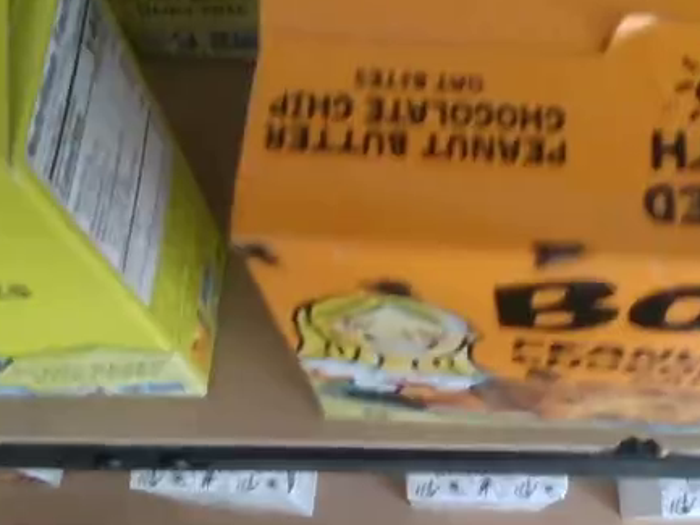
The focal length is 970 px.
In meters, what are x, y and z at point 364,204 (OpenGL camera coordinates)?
(0.002, 0.009, -0.147)

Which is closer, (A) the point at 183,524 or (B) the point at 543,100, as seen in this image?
(B) the point at 543,100

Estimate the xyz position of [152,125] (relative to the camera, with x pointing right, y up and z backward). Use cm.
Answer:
(-4.4, 3.1, -22.4)

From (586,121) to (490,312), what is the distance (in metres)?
0.038

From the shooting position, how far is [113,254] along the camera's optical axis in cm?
20.3

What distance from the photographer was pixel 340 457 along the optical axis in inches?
12.53

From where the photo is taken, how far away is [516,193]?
0.146m

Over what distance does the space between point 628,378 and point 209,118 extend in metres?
0.167

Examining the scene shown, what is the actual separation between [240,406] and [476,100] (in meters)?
0.165

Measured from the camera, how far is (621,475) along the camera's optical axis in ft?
1.061

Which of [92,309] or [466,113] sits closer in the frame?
[466,113]

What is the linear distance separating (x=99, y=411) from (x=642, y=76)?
7.88 inches

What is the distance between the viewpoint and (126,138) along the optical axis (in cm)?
20.7

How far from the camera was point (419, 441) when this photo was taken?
28.6cm

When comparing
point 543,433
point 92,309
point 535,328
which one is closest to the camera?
point 535,328

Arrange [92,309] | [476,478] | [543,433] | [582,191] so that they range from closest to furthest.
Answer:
[582,191] → [92,309] → [543,433] → [476,478]

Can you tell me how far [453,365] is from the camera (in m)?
0.206

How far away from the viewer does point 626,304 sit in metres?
0.159

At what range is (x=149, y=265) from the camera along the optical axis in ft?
0.746

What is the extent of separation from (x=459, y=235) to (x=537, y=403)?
0.333 feet

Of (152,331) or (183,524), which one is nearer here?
(152,331)

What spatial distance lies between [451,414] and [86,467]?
136 mm

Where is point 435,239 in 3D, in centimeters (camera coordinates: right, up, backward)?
(1.3, 0.3, -14.5)
